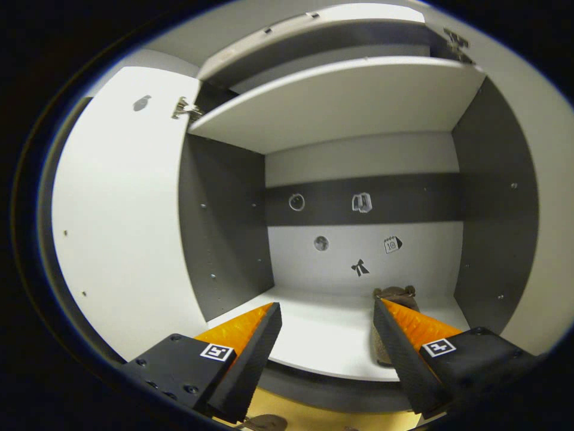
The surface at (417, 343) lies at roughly 6 centimeters from the camera.
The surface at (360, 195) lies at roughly 39 centimeters from the camera.
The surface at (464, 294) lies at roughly 22 centimeters from the camera.
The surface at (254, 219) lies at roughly 50 centimeters from the camera.
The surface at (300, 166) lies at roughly 47 centimeters from the camera.
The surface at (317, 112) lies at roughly 30 centimeters from the camera.
